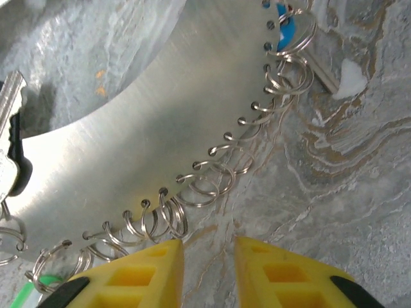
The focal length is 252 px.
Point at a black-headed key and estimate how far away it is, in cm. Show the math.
Pixel: (14, 150)
Opposite edges: (19, 111), (20, 193)
Apparent size = sqrt((20 - 19)^2 + (193 - 111)^2) = 82 px
Actual size ≈ 3.5 cm
Depth = focal length * actual size / apparent size = 252 * 3.5 / 82 = 10.8 cm
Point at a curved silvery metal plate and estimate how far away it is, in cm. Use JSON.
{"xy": [147, 109], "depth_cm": 11.0}
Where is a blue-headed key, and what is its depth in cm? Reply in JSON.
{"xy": [287, 29], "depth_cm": 11.7}
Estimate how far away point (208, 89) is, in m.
0.113
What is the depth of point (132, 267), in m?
0.072
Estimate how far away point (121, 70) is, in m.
0.116
